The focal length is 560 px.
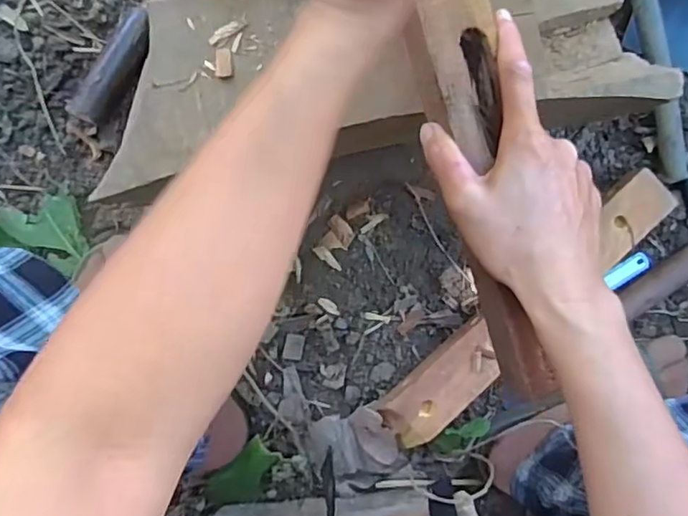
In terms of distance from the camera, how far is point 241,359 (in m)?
0.270

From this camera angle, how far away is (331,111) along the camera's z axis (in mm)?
248

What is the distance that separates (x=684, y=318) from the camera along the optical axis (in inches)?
23.01

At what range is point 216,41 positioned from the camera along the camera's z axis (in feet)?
1.308

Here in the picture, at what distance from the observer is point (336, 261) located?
0.580 metres

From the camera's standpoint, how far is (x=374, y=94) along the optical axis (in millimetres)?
389

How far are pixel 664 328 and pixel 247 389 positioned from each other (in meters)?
0.439

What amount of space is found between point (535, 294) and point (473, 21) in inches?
6.32

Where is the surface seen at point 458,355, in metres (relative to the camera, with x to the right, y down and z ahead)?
(0.111, 0.088, 0.537)

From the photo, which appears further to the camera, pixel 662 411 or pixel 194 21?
pixel 194 21

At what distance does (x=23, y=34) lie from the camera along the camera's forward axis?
558 millimetres

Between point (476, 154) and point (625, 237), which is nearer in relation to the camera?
point (476, 154)

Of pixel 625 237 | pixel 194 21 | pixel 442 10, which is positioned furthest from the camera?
pixel 625 237

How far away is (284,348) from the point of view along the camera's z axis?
60.3cm

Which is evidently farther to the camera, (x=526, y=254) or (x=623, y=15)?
(x=623, y=15)

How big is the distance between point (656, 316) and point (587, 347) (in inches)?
15.23

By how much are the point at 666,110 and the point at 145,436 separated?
531mm

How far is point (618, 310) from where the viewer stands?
28.6 centimetres

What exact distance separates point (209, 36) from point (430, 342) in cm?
35.8

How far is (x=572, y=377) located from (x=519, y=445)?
30.4cm

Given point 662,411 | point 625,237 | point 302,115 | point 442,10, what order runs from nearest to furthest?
point 302,115 → point 662,411 → point 442,10 → point 625,237

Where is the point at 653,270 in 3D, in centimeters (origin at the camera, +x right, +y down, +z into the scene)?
(33.4, 1.4, 57.3)

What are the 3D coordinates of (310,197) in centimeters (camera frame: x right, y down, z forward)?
(-1.4, -3.0, 26.8)
